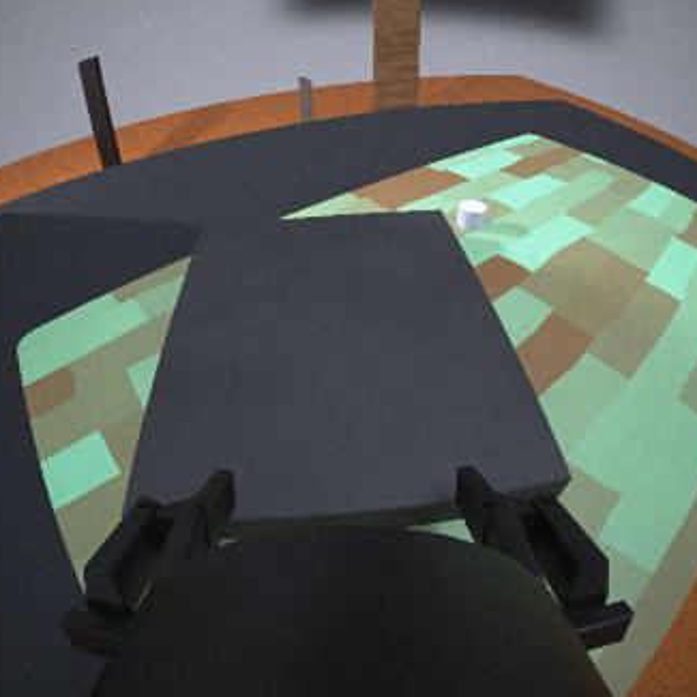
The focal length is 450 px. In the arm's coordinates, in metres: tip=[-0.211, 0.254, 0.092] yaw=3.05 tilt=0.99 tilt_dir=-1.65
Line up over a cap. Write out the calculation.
Cap: at (472, 215)
Where the gripper would land if lowered straight down: (346, 510)
Gap right in the picture ≈ 0.103 m
Gap up in the picture ≈ 0.235 m
Picture right, in the arm's axes = (cos(yaw), sin(yaw)) = (cos(3.05), sin(3.05)) = (-0.996, 0.091)
Picture up, in the arm's axes = (-sin(yaw), cos(yaw)) = (-0.091, -0.996)
Move = gap right * picture right + gap up * picture up = 0.103 * (-0.996, 0.091) + 0.235 * (-0.091, -0.996) = (-0.124, -0.225) m
Target = tip + move = (-0.211, 0.254) + (-0.124, -0.225) = (-0.335, 0.029) m
Distance to move = sqrt((-0.124)^2 + (-0.225)^2) = 0.257 m
Lined up before the move (within 0.02 m)? 0.257 >= 0.02, so no
